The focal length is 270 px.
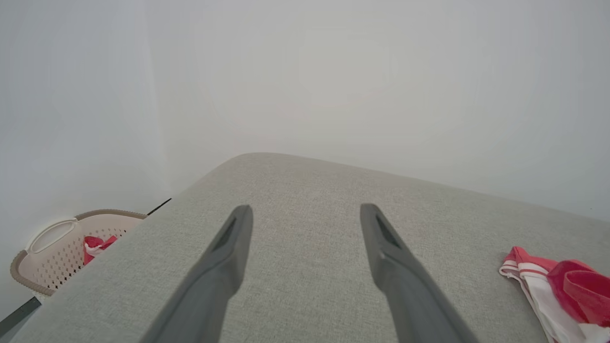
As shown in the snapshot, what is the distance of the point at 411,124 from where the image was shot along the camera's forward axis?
606mm

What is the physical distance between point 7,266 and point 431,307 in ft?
2.544

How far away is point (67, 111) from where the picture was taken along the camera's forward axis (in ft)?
1.836

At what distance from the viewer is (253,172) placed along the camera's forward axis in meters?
0.468

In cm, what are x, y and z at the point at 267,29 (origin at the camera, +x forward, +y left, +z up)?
(59.3, 8.3, 31.2)

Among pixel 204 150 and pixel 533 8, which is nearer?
pixel 533 8

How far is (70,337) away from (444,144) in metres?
0.670

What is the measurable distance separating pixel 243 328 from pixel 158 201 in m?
0.818

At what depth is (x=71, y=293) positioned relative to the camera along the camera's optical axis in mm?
260

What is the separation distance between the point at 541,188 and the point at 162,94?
3.220 feet

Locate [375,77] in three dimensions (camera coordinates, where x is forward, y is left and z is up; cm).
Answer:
(58.3, -15.0, 20.3)

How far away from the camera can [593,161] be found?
54.4 centimetres

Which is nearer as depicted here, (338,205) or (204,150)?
(338,205)

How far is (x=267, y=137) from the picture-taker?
0.726 metres

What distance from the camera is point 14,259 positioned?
20.25 inches

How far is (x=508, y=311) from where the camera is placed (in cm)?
24.7

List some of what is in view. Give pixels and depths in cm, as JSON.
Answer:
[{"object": "basket", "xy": [51, 247], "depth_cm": 58.2}, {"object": "garment", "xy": [594, 307], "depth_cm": 20.1}]

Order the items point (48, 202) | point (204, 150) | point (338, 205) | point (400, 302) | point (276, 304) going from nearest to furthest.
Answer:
point (400, 302) → point (276, 304) → point (338, 205) → point (48, 202) → point (204, 150)
